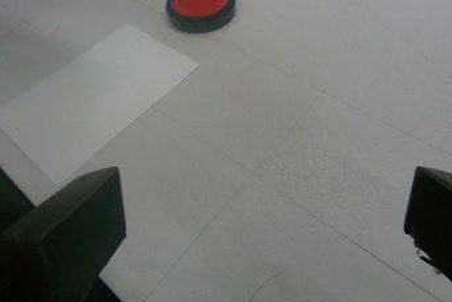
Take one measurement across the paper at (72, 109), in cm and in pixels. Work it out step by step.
Real size ≈ 14.7 cm
Endpoints: (24, 151), (154, 39)
Apparent size = sqrt((154 - 24)^2 + (151 - 39)^2) = 172 px
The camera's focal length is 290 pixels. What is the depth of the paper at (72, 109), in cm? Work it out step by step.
Distance = focal length * real size / apparent size = 290 * 14.7 / 172 = 24.8 cm
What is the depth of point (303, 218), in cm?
17.8
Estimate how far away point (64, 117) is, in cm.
23.3
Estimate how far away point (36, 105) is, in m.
0.242
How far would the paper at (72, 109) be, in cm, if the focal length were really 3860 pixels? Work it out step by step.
Distance = focal length * real size / apparent size = 3860 * 14.7 / 172 = 329.9 cm
